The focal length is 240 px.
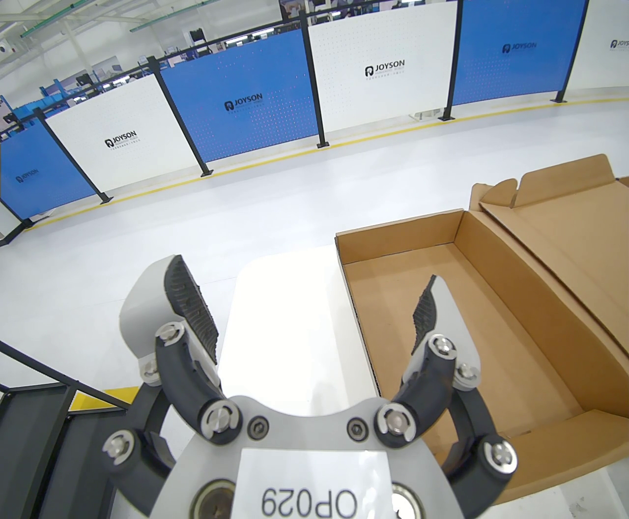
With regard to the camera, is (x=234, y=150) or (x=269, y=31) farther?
(x=234, y=150)

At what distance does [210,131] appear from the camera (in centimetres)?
247.8

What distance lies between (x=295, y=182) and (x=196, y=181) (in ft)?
4.036

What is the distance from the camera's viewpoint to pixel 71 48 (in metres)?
2.714

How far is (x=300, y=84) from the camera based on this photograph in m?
2.333

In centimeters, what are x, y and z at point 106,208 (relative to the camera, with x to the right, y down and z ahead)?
(-228.7, -61.4, 263.4)

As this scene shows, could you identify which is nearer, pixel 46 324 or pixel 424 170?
pixel 46 324

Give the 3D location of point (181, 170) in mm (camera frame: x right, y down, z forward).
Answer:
(-1434, -1067, 2735)

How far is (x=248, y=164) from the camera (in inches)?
106.65

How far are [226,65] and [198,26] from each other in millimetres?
1536

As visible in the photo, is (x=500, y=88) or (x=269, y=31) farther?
(x=500, y=88)

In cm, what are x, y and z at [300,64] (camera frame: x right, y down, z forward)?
(-2.1, -192.2, 221.7)

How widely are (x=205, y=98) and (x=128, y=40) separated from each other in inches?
75.99

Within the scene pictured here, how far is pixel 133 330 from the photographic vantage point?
0.267 feet

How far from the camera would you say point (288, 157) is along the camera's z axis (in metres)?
2.629

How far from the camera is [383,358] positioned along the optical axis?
291mm

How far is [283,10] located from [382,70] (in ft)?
4.788

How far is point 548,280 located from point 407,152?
7.969 feet

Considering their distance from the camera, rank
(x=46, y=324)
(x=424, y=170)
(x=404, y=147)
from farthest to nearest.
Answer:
1. (x=404, y=147)
2. (x=424, y=170)
3. (x=46, y=324)

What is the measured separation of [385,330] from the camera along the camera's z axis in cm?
31.4

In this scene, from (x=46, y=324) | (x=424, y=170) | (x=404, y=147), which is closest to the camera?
(x=46, y=324)

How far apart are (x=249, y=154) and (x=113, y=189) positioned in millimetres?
1745

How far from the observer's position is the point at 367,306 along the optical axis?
0.345m
